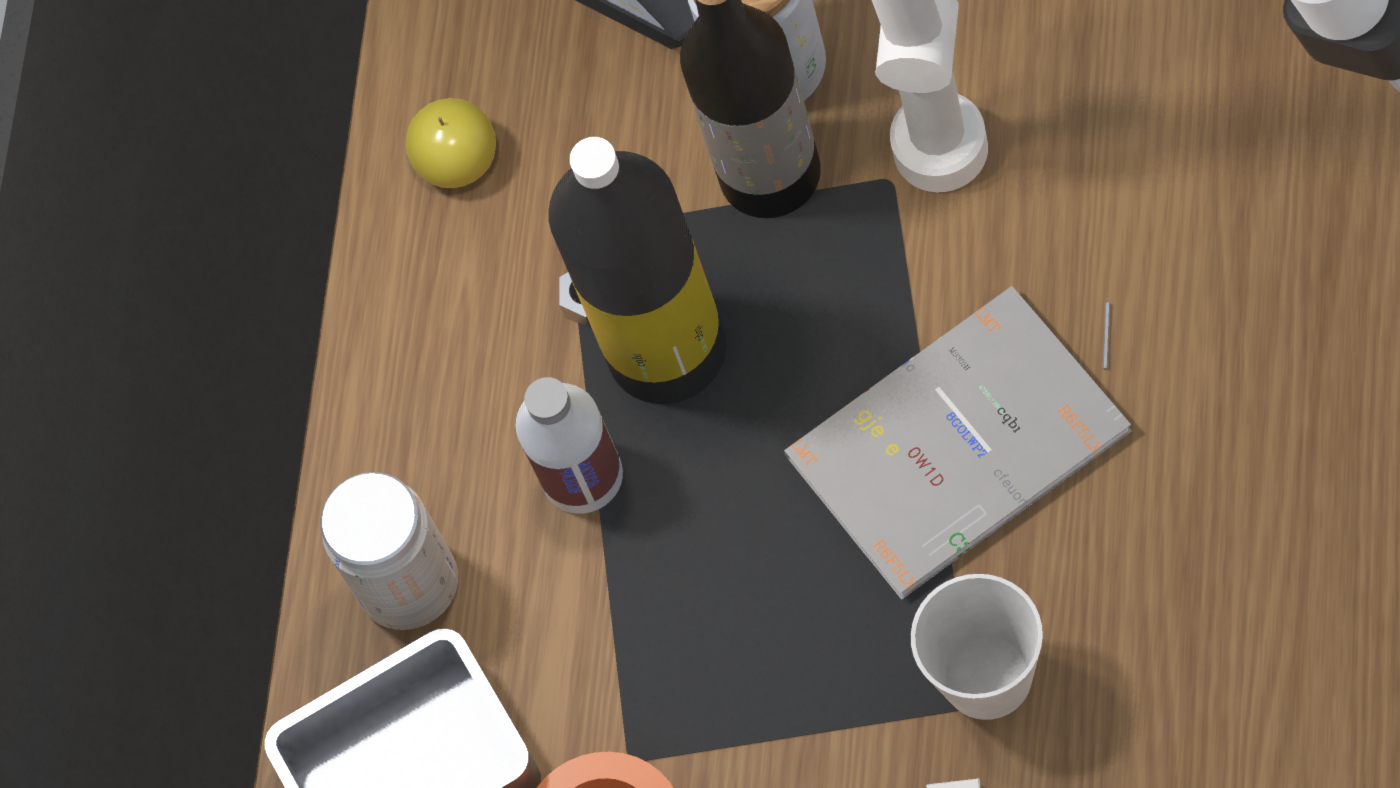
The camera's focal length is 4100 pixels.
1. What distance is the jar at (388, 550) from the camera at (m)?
2.80
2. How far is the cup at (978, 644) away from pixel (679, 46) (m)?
0.53
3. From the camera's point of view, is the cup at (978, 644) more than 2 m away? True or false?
True
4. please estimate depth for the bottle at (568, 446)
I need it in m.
2.83
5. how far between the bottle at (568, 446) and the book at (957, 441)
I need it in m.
0.28
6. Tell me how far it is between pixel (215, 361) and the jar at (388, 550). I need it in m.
0.60
